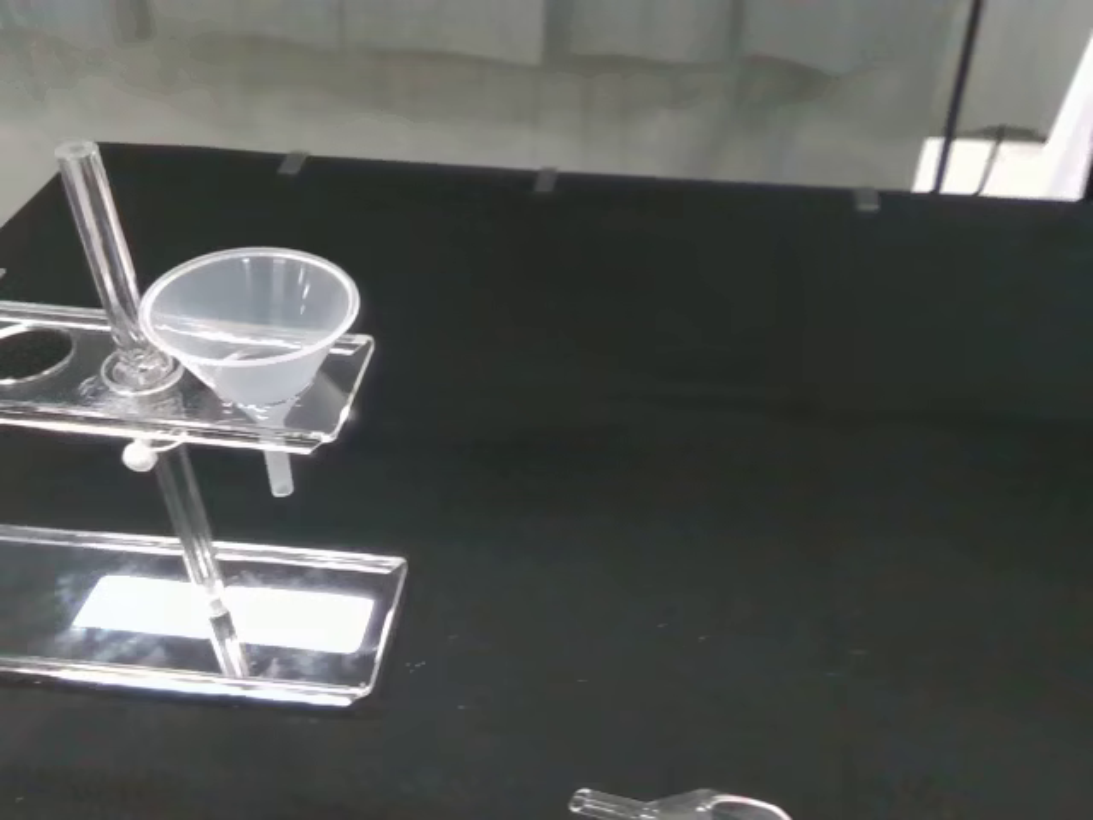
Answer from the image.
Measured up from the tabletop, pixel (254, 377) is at 8.0 inches.
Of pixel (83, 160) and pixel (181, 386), pixel (83, 160) is higher.
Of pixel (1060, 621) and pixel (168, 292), pixel (1060, 621) is lower.
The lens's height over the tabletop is 18.4 inches.
